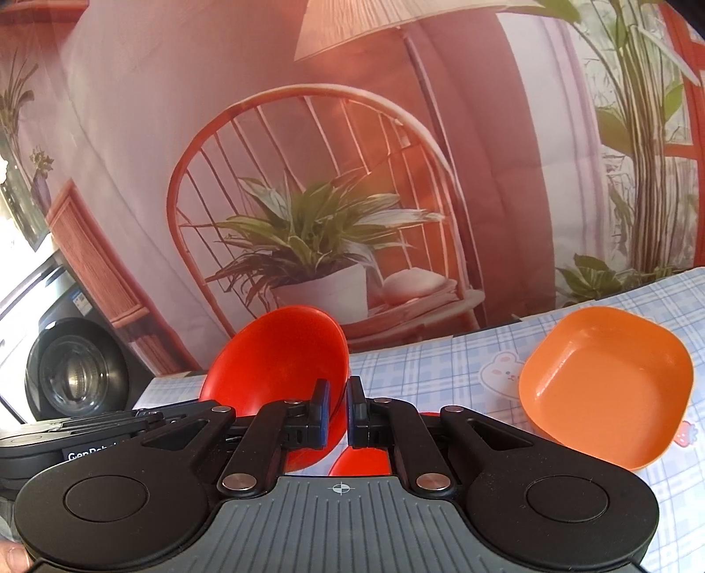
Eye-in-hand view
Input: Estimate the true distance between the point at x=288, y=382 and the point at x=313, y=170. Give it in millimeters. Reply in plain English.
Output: Best guess: 270 mm.
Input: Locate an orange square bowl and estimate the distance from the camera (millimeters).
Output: x=608, y=379, 206 mm
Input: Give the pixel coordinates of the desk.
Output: x=441, y=366
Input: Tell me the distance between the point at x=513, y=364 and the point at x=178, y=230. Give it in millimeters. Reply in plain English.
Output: Roughly 477 mm in a straight line.
